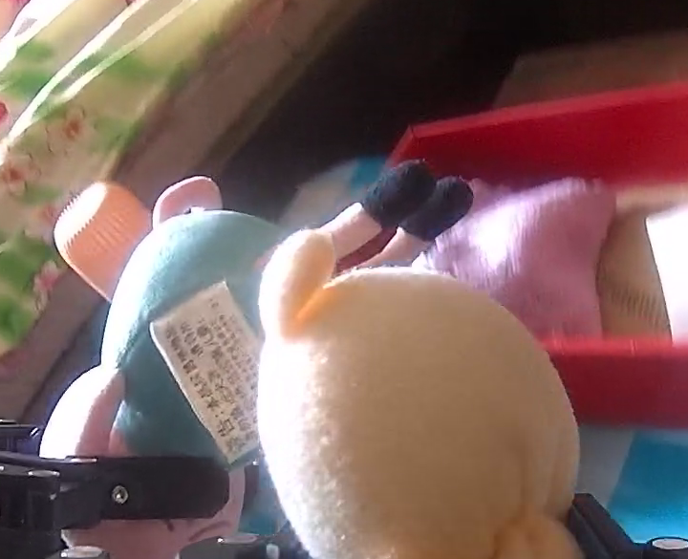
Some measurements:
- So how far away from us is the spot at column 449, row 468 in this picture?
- Roughly 8.9 cm from the viewpoint.
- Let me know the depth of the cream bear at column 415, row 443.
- 9.0 cm from the camera.
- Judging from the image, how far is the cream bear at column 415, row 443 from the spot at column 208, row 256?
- Roughly 11.8 cm in a straight line.
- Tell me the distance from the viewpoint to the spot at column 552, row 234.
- About 39.8 cm.
